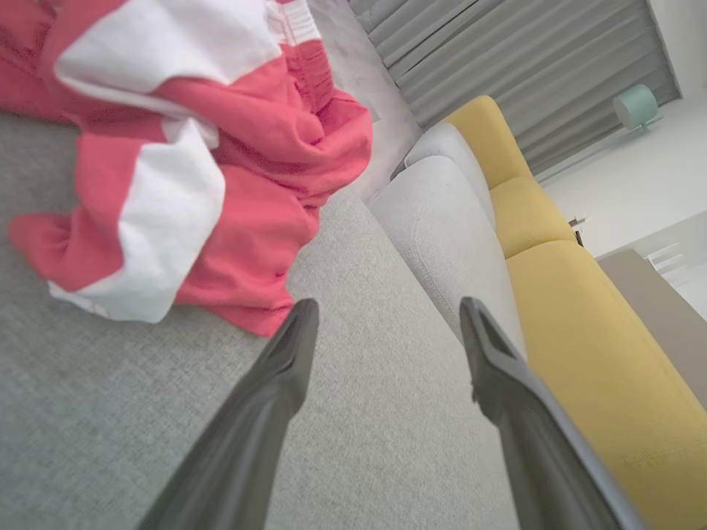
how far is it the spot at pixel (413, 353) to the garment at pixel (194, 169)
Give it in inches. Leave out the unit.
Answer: 9.4
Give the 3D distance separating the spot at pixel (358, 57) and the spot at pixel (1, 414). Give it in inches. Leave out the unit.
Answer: 112.1
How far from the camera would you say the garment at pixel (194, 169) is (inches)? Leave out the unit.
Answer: 5.0
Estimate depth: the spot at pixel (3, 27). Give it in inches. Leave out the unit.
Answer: 5.6
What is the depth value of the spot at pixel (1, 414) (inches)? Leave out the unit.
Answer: 4.2
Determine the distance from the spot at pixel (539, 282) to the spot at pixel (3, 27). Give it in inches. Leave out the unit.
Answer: 58.2
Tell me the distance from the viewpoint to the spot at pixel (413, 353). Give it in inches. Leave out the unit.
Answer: 12.3
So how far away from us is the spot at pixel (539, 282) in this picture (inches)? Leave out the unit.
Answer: 52.6
